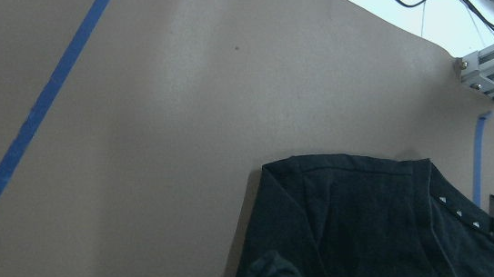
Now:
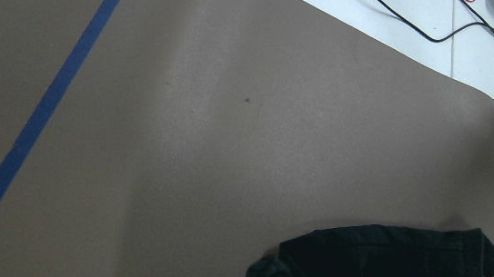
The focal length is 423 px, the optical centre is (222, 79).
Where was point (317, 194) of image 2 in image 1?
[294, 125]
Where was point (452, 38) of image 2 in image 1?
[424, 4]
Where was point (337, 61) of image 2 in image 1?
[314, 18]
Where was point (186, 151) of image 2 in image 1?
[187, 87]
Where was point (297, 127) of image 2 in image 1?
[278, 71]
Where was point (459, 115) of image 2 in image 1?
[418, 65]
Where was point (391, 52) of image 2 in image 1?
[361, 11]
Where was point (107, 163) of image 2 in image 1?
[124, 94]
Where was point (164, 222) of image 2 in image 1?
[170, 141]
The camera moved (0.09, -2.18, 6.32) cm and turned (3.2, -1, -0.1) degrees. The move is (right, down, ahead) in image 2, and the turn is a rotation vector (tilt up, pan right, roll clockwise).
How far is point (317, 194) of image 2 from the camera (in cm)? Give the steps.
Match in image 1: (294, 125)
Lens distortion: small
Corrected for the turn = (294, 125) rotated by (-3.2, 1, 0.1) degrees = (302, 149)
Disparity in y = 149 - 194 = -45 px
Pixels from centre = 149 - 79 = 70 px
Depth = (focal length * move down - pixels from centre * move ahead) / disparity = (423 * (-2.18) - 70 * 6.32) / (-45) = (-922.14 - 442.4) / (-45) = -1364.54 / (-45) = 30.3 cm
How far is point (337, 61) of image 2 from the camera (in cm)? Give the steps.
Match in image 1: (314, 18)
Lens distortion: small
Corrected for the turn = (314, 18) rotated by (-3.2, 1, 0.1) degrees = (321, 42)
Disparity in y = 42 - 61 = -19 px
Pixels from centre = 42 - 79 = -37 px
Depth = (focal length * move down - pixels from centre * move ahead) / disparity = (423 * (-2.18) - (-37) * 6.32) / (-19) = (-922.14 - (-233.84)) / (-19) = -688.3 / (-19) = 36.2 cm
